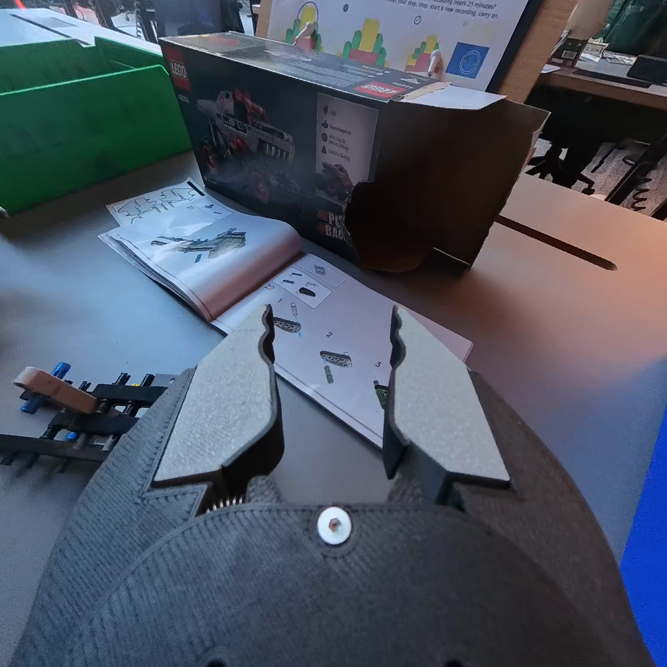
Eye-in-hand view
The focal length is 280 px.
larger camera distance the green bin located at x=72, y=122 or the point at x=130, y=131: point at x=130, y=131
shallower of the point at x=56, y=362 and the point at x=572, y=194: point at x=56, y=362
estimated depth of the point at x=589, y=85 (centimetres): 101.6
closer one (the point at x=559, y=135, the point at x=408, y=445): point at x=408, y=445
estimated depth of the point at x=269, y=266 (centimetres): 27.4
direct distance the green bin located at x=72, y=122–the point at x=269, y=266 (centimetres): 29.6
